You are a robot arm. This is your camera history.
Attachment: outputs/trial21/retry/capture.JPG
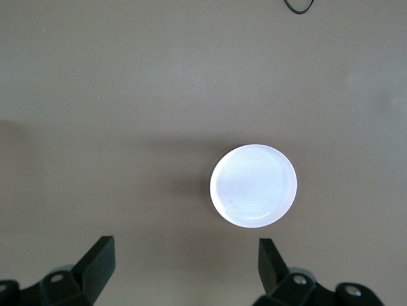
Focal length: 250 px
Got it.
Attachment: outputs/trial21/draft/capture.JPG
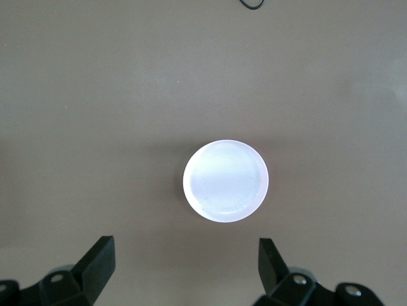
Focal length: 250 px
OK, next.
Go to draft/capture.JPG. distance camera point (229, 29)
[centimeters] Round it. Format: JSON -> {"value_cm": 49}
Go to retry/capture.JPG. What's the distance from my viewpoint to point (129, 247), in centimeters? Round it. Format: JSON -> {"value_cm": 57}
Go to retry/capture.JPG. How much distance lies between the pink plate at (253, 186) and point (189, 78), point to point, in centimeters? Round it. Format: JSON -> {"value_cm": 26}
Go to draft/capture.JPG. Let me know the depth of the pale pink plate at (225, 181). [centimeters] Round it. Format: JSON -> {"value_cm": 55}
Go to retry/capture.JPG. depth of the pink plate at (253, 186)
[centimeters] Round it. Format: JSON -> {"value_cm": 54}
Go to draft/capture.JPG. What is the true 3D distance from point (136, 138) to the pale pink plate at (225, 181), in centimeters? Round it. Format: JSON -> {"value_cm": 21}
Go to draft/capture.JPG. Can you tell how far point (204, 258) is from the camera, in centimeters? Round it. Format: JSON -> {"value_cm": 59}
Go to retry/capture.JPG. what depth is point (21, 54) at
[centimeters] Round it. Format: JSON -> {"value_cm": 49}
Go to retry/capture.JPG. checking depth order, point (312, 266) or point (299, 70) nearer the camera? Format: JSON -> {"value": "point (299, 70)"}
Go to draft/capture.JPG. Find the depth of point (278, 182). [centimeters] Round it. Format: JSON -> {"value_cm": 55}
